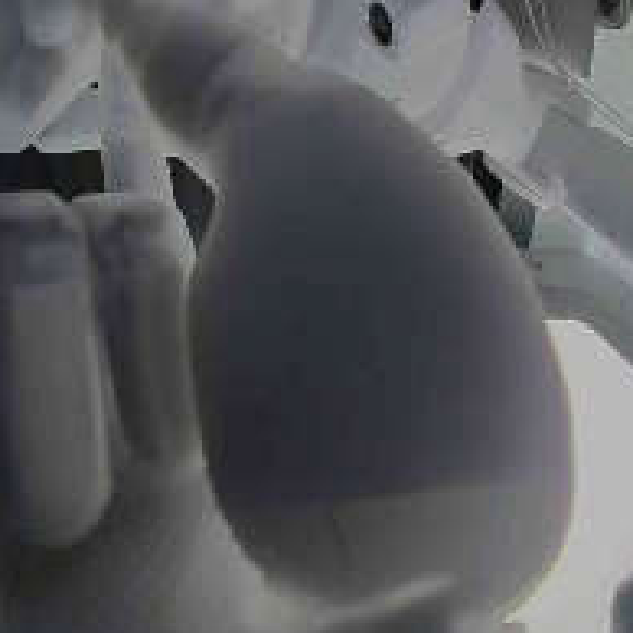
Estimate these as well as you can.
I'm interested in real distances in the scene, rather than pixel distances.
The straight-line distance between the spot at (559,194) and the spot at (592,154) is 4.8 cm.
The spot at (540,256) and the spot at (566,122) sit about 322.5 cm from each other.
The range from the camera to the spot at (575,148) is 42.0 cm.
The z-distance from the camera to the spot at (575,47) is 124.3 cm.
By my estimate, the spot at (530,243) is 330.2 cm from the camera.
